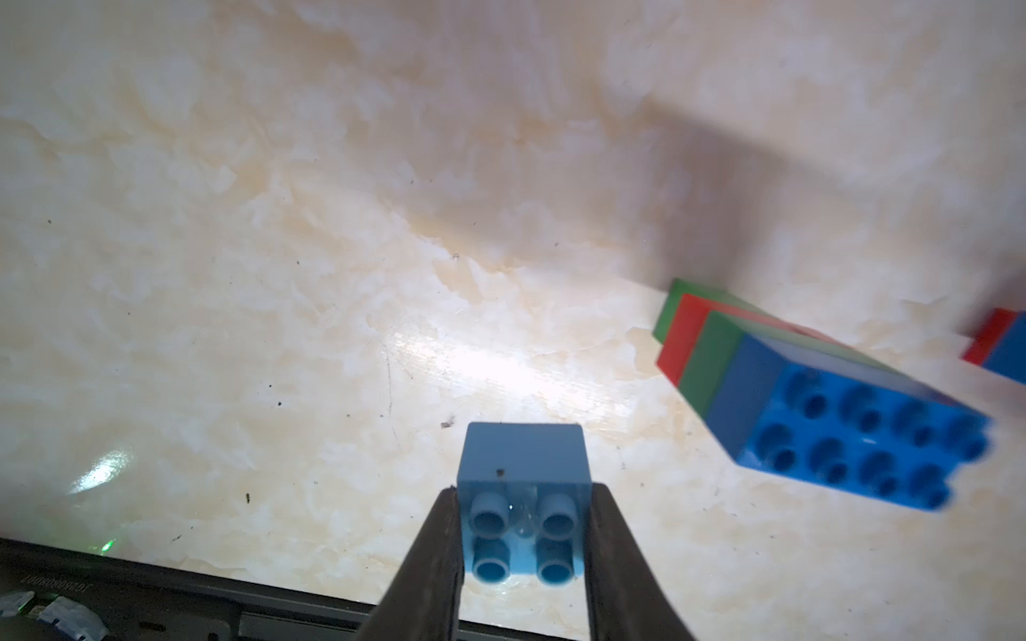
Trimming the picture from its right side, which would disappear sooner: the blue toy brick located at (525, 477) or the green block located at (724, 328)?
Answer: The green block.
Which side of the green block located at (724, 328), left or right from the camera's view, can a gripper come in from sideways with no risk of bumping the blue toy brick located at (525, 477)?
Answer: Right.
